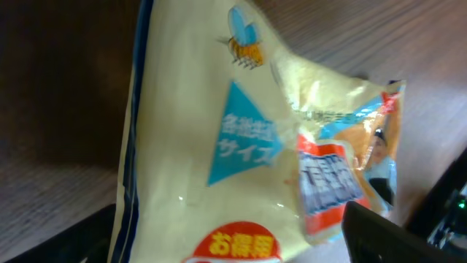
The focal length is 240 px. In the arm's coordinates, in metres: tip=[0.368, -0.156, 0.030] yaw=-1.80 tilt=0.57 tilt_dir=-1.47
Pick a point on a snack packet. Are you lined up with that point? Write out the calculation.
Snack packet: at (228, 98)
Spot straight below the gripper: (232, 215)
Offset right in the picture ≈ 0.002 m
Offset up in the picture ≈ 0.046 m
Picture right, in the arm's axes = (cos(yaw), sin(yaw)) = (cos(-1.80), sin(-1.80)) = (-0.227, -0.974)
Picture up, in the arm's axes = (-sin(yaw), cos(yaw)) = (0.974, -0.227)
Move = offset right × picture right + offset up × picture up = 0.002 × (-0.227, -0.974) + 0.046 × (0.974, -0.227) = (0.044, -0.012) m
Goal = tip + move = (0.368, -0.156) + (0.044, -0.012) = (0.412, -0.168) m
Length of the move = √(0.044² + (-0.012)²) = 0.046 m
Lined up (within 0.02 m)? 0.046 ≥ 0.02, so no
